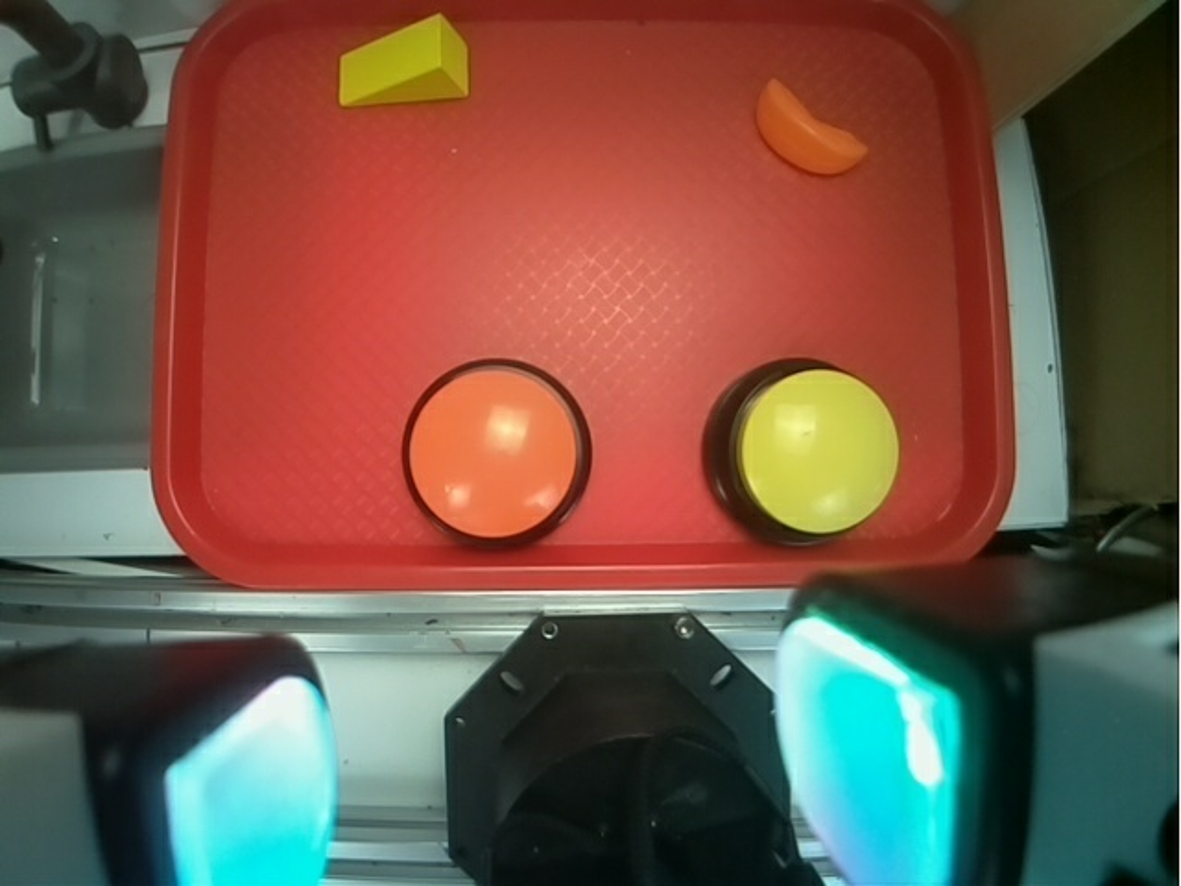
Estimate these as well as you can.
| spatial distance the orange button at 493,449 to the red tray at 556,279 | 95 millimetres |
| the yellow wedge at 405,63 camera distance | 286 millimetres |
| longest extent of the orange slice at 805,128 | 56 millimetres |
| the orange slice at 805,128 breadth | 23 millimetres |
| the orange button at 493,449 compared to the red tray at 556,279, nearer | the orange button |
| the orange button at 493,449 width estimate | 80 millimetres |
